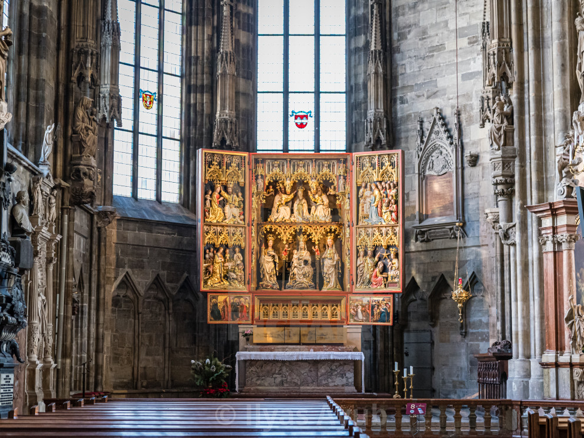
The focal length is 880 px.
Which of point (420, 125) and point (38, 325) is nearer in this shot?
point (38, 325)

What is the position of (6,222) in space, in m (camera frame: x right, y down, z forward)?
(-4.12, 0.05, 12.82)

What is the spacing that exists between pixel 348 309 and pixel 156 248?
5.41m

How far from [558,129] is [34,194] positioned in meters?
9.40

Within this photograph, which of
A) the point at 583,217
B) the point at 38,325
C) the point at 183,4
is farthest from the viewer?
the point at 183,4

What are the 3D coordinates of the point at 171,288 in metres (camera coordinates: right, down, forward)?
(-3.07, 1.77, 22.61)

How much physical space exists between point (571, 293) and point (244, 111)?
1153cm

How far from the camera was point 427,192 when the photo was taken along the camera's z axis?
23012 millimetres

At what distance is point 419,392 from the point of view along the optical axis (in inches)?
881

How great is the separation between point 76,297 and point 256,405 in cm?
888

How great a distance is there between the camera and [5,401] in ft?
40.0

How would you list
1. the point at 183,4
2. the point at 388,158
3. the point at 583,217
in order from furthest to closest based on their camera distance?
the point at 183,4, the point at 388,158, the point at 583,217

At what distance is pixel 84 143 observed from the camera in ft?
58.6

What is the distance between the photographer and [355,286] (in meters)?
20.0

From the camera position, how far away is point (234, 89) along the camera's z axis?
22.9m

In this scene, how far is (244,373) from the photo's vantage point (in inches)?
768

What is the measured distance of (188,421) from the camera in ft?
24.5

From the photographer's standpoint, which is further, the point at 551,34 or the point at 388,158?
the point at 388,158

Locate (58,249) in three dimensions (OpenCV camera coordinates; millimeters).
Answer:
(-4628, 610, 17595)

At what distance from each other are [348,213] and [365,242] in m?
0.85

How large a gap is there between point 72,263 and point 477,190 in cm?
997

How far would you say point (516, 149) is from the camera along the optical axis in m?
16.9
